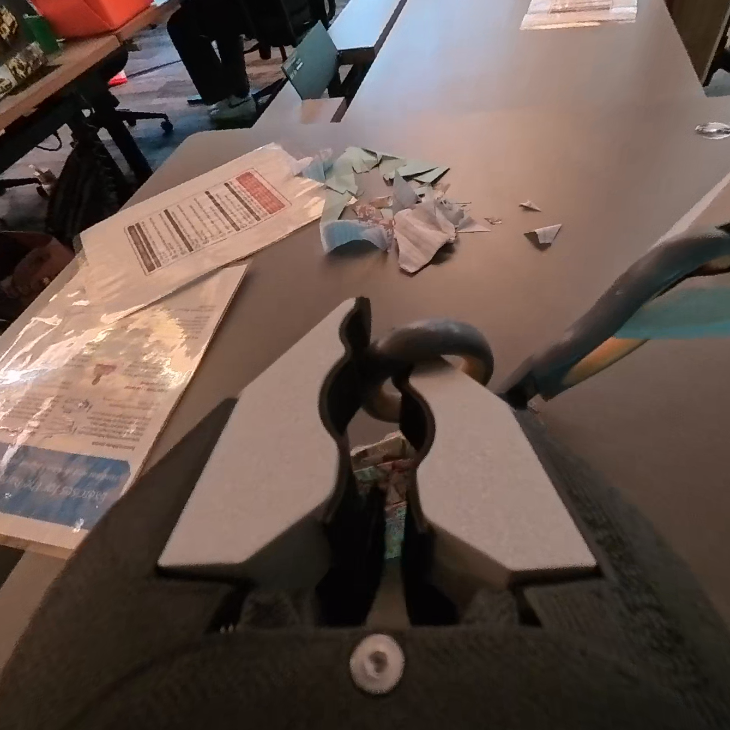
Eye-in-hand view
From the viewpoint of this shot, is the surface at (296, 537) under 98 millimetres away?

yes

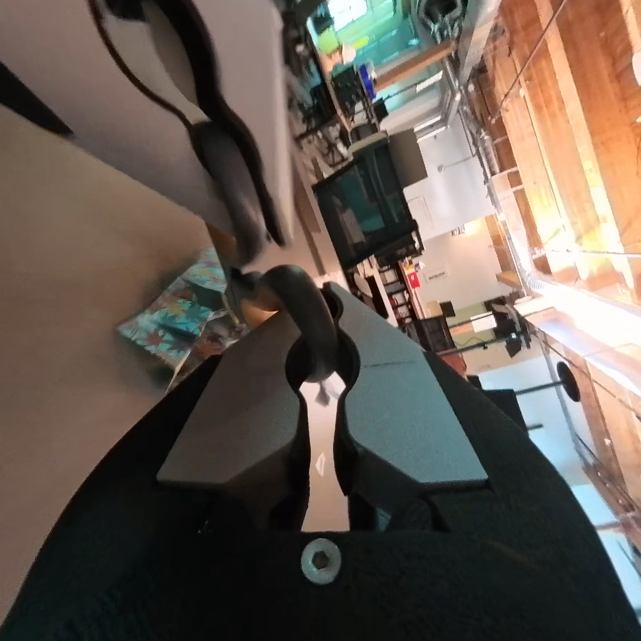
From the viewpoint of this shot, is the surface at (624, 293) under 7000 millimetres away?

yes

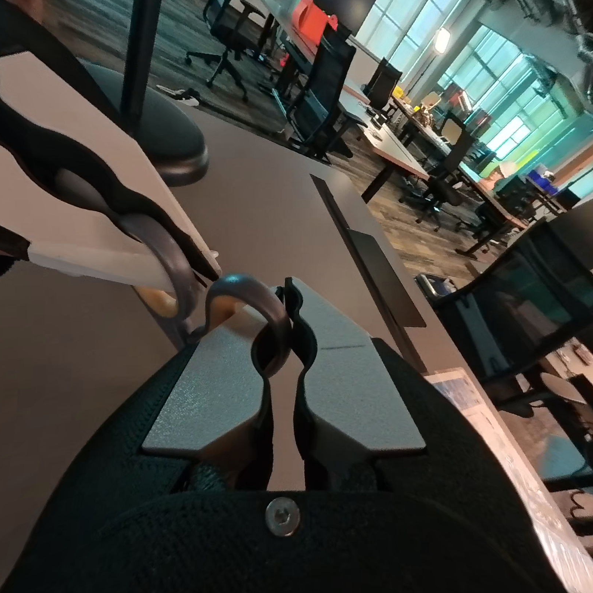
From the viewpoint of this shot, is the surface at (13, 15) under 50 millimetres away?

no

